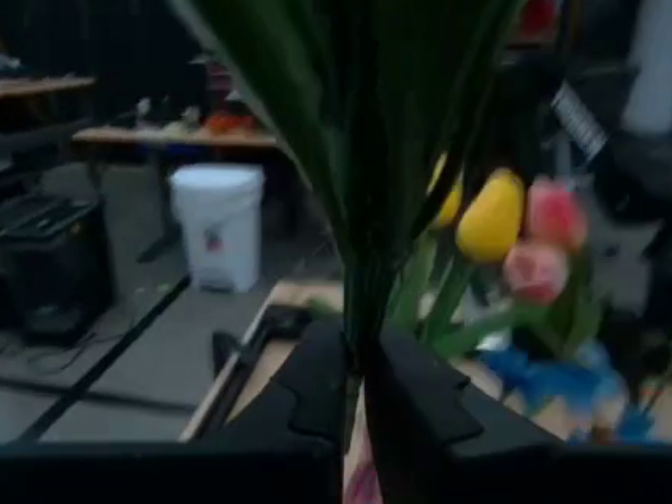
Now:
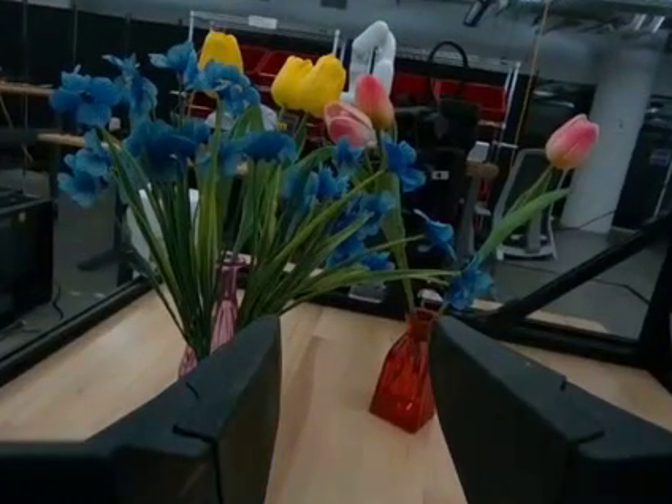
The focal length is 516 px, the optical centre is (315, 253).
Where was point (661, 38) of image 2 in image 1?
out of view
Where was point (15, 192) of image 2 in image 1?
[63, 202]
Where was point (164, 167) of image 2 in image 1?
moved
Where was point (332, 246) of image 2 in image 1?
moved
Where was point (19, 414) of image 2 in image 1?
out of view
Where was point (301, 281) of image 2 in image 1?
moved
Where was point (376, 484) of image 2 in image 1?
out of view
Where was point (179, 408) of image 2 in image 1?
on the gripper
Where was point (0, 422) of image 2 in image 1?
out of view
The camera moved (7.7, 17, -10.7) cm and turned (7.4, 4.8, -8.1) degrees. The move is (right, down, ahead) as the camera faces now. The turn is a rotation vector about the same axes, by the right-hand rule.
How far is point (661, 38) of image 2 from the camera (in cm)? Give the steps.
Same point in image 1: out of view, so can't triangulate
Estimated depth ≈ 443.8 cm
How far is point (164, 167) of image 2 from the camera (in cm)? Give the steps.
Same point in image 1: it moved, so can't triangulate
Estimated depth ≈ 29.1 cm
